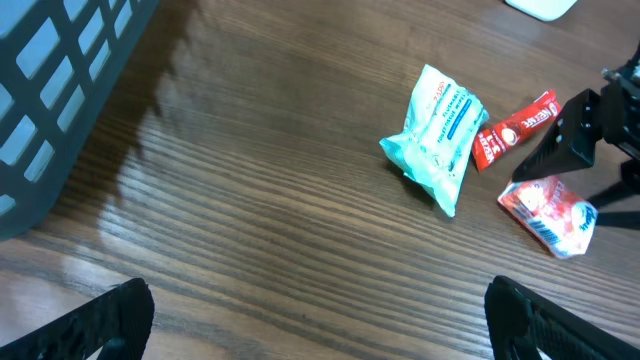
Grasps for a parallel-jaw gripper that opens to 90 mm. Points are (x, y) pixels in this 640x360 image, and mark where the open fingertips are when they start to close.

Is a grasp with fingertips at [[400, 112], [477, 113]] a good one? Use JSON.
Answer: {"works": false, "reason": "slips"}

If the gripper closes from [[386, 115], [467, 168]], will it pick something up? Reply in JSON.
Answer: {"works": true}

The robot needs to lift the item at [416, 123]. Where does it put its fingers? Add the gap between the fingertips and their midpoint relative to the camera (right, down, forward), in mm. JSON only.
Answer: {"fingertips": [[386, 112], [469, 161]], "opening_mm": 88, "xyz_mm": [97, -39, 293]}

